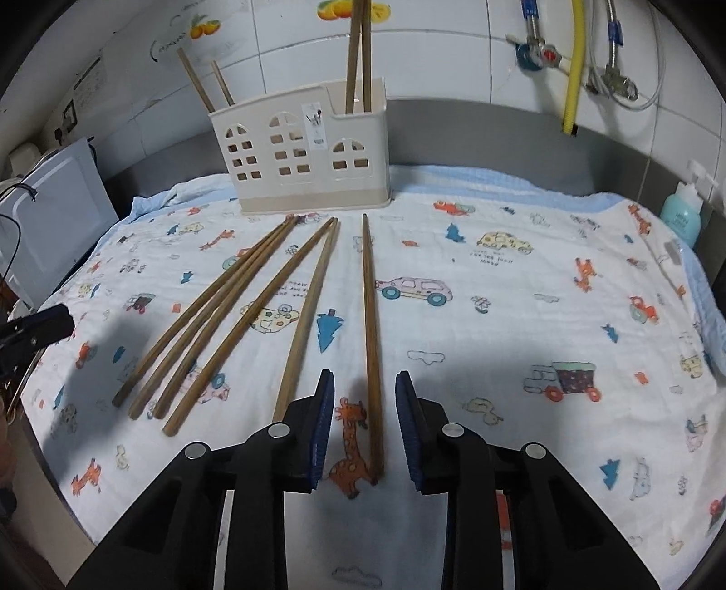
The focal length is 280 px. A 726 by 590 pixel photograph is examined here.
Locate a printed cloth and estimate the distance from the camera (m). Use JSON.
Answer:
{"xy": [499, 317], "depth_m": 0.173}

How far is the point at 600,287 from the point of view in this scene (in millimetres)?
180

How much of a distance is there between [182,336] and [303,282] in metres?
0.107

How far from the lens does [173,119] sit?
34.5 centimetres

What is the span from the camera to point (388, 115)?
31.0 cm

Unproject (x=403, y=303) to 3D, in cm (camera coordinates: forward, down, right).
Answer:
(19.1, -0.4, 2.8)

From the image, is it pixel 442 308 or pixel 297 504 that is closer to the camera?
pixel 297 504

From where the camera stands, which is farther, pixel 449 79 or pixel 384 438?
pixel 449 79

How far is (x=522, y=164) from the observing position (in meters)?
0.317

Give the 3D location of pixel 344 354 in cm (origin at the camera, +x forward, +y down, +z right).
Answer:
(16.7, 2.7, -1.1)

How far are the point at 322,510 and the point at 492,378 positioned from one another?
115mm

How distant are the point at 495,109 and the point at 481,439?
0.393 meters

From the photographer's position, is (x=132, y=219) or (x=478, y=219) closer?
(x=478, y=219)

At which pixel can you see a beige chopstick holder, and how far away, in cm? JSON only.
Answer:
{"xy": [308, 154], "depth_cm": 25.3}

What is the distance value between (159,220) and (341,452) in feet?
1.602

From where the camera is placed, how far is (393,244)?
0.239 m

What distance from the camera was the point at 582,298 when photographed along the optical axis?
175 mm

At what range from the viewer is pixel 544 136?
275 millimetres

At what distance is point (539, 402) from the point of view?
129 mm
